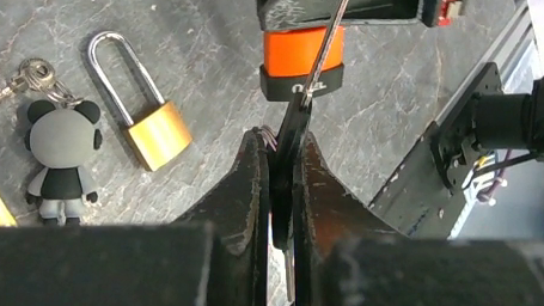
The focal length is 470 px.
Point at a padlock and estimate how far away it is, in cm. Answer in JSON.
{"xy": [159, 136], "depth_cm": 24.1}
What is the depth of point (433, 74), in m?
0.49
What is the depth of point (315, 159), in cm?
11.7
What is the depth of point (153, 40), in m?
0.26
